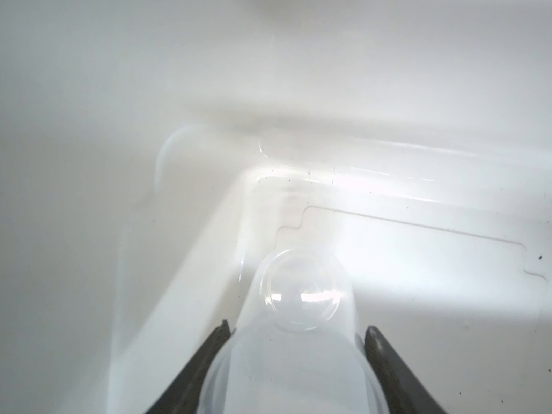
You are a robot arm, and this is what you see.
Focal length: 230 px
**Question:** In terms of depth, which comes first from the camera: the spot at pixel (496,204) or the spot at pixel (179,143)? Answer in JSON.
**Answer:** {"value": "spot at pixel (496,204)"}

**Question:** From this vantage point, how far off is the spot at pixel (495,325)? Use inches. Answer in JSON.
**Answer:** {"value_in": 6.8}

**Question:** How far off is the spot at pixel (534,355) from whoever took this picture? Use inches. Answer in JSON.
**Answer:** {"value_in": 6.6}

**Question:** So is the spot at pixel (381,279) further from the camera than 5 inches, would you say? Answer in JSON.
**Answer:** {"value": true}

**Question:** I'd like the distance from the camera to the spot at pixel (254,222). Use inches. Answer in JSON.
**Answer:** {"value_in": 8.2}

